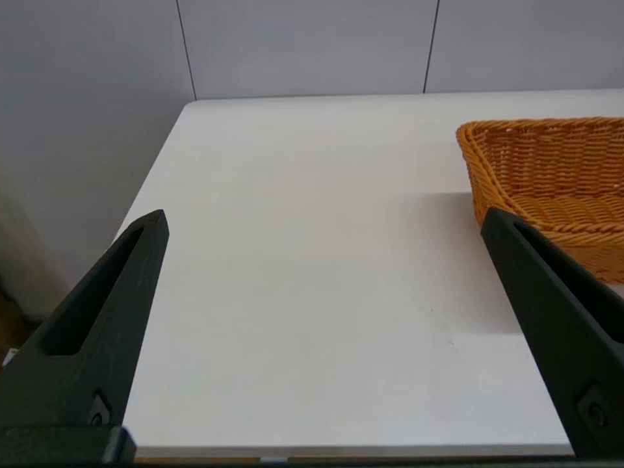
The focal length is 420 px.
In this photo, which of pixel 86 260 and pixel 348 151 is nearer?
pixel 348 151

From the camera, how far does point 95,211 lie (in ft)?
2.79

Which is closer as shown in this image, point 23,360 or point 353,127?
point 23,360

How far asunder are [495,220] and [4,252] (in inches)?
44.37

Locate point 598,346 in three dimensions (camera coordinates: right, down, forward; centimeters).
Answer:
(5.1, 2.0, 7.6)

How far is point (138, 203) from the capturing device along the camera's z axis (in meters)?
0.49

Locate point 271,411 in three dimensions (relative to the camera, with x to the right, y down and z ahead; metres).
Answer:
(-0.029, 0.128, 0.299)

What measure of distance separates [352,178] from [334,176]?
23mm

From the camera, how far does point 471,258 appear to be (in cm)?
42.1

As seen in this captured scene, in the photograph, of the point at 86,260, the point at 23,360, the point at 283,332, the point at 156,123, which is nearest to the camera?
the point at 23,360

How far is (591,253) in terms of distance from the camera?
12.97 inches

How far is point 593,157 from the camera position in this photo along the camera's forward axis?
456 mm

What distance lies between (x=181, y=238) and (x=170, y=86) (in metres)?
0.37

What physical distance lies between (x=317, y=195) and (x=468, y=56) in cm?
39.6

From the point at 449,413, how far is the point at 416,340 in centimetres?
6.3

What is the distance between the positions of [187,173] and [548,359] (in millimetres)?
509

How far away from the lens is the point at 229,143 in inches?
23.74

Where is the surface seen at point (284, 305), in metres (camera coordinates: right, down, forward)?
(-0.025, 0.064, 0.374)

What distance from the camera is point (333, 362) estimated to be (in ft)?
1.08

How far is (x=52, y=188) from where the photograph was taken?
812 millimetres

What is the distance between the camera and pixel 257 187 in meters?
0.52

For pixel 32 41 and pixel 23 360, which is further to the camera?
pixel 32 41

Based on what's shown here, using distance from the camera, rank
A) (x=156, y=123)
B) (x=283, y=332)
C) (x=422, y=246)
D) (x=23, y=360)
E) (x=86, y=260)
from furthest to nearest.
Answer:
(x=86, y=260), (x=156, y=123), (x=422, y=246), (x=283, y=332), (x=23, y=360)
